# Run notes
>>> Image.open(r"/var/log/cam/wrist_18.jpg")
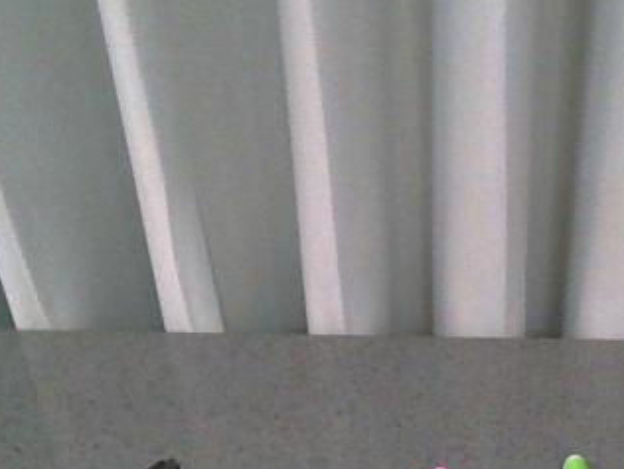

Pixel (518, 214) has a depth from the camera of 24 inches.
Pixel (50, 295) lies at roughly 28 inches from the camera.
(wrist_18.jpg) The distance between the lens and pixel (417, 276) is 26 inches.
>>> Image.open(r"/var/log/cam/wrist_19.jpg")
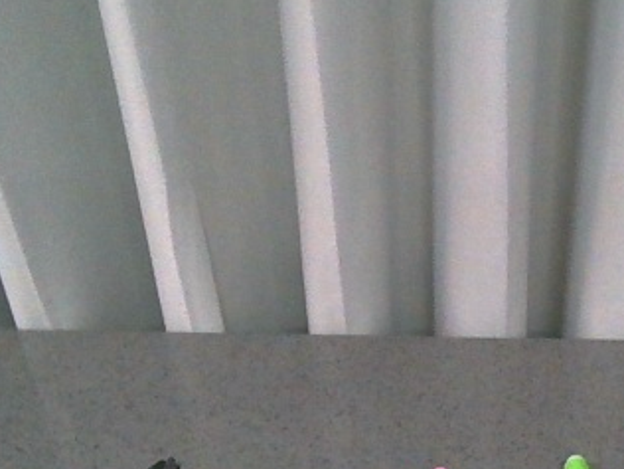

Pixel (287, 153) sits 25 inches from the camera.
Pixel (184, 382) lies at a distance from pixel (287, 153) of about 8 inches.
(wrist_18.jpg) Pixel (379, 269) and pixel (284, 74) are 7 inches apart.
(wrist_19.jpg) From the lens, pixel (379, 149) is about 24 inches away.
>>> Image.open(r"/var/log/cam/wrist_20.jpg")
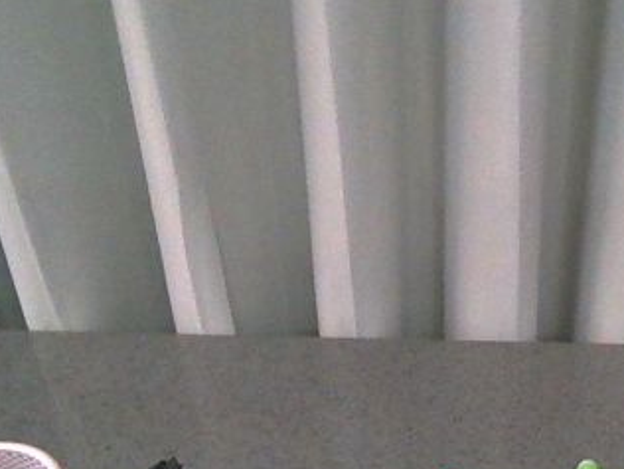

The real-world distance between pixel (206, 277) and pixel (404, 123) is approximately 8 inches.
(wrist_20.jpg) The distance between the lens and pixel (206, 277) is 26 inches.
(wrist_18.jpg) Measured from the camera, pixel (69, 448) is 22 inches away.
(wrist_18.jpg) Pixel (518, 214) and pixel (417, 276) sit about 4 inches from each other.
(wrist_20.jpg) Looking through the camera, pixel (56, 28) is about 25 inches away.
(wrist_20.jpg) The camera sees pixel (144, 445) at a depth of 22 inches.
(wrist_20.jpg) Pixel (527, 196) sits 23 inches from the camera.
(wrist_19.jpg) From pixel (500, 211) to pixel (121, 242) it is 13 inches.
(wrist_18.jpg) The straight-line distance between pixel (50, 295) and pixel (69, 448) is 7 inches.
